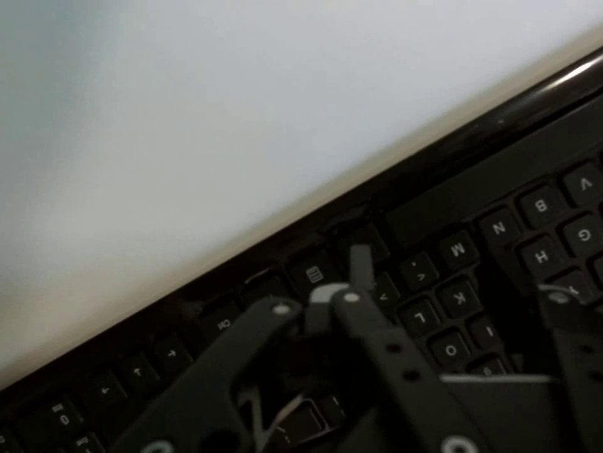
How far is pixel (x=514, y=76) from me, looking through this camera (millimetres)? ~184 mm
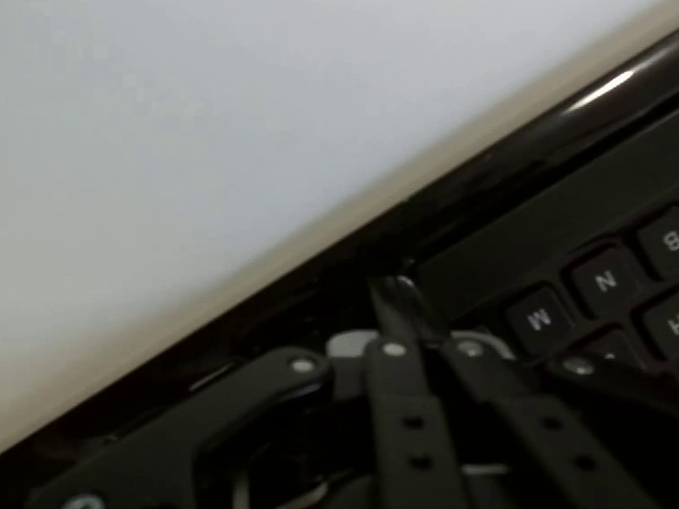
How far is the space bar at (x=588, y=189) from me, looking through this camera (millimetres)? ~169 mm
